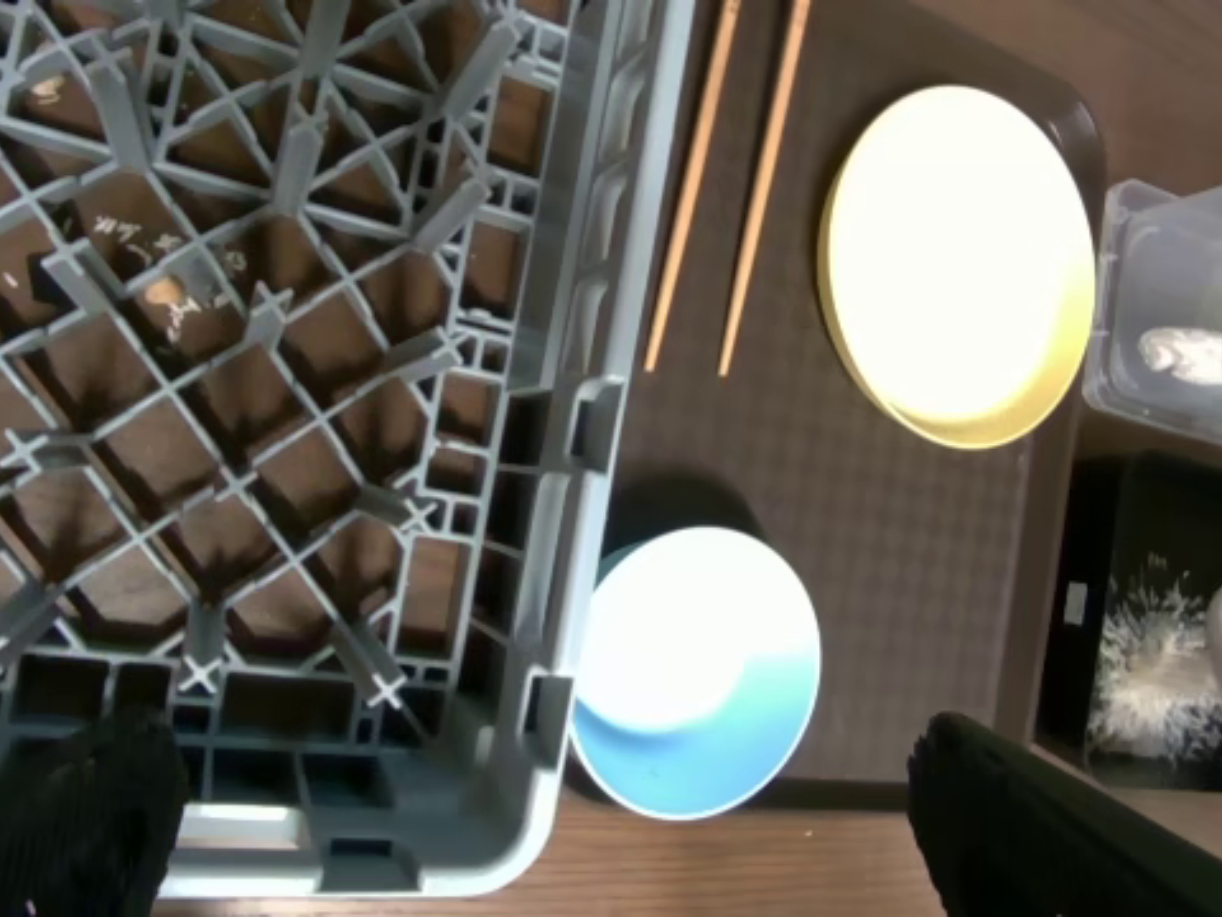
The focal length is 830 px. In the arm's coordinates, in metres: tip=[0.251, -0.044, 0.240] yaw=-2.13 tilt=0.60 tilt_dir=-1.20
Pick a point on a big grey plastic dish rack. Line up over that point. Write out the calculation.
Big grey plastic dish rack: at (344, 813)
Where the gripper would land: (307, 556)
Offset right in the image ≈ 0.008 m
Offset up in the image ≈ -0.081 m
Image right, in the arm's axes = (cos(yaw), sin(yaw)) = (cos(-2.13), sin(-2.13)) = (-0.531, -0.848)
Image up, in the arm's axes = (-sin(yaw), cos(yaw)) = (0.848, -0.531)
Move = offset right × image right + offset up × image up = 0.008 × (-0.531, -0.848) + (-0.081) × (0.848, -0.531) = (-0.073, 0.036) m
Goal = tip + move = (0.251, -0.044) + (-0.073, 0.036) = (0.178, -0.008) m
Length of the move = √((-0.073)² + 0.036²) = 0.081 m
Lined up to begin with (within 0.02 m)? 0.081 ≥ 0.02, so no
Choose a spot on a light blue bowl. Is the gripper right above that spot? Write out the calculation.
Light blue bowl: at (678, 762)
Where the gripper would land: (307, 556)
Offset right in the image ≈ 0.160 m
Offset up in the image ≈ -0.095 m
Image right, in the arm's axes = (cos(yaw), sin(yaw)) = (cos(-2.13), sin(-2.13)) = (-0.531, -0.848)
Image up, in the arm's axes = (-sin(yaw), cos(yaw)) = (0.848, -0.531)
Move = offset right × image right + offset up × image up = 0.160 × (-0.531, -0.848) + (-0.095) × (0.848, -0.531) = (-0.166, -0.085) m
Goal = tip + move = (0.251, -0.044) + (-0.166, -0.085) = (0.085, -0.129) m
Length of the move = √((-0.166)² + (-0.085)²) = 0.186 m
Lined up (within 0.02 m)? 0.186 ≥ 0.02, so no
